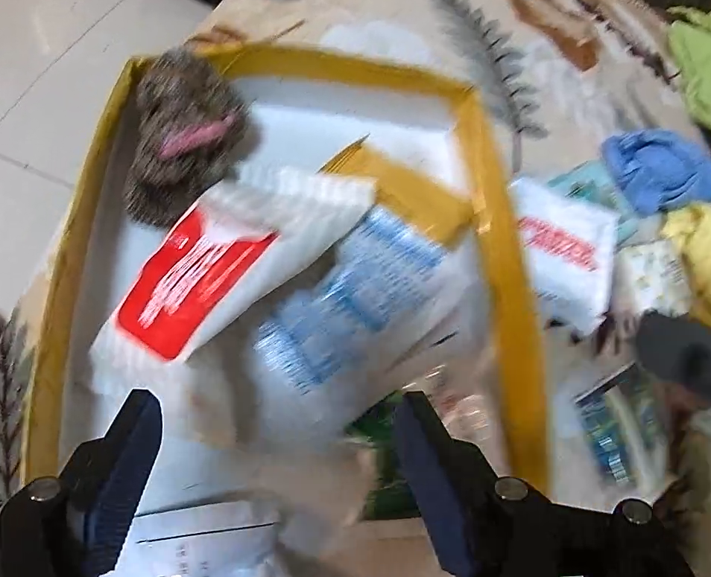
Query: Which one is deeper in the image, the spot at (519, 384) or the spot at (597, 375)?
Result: The spot at (597, 375).
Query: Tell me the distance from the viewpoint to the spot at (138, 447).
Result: About 9.2cm.
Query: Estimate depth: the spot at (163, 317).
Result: About 14.4cm.
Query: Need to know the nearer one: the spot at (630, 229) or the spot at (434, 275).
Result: The spot at (434, 275).
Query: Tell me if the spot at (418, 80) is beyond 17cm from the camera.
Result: Yes.
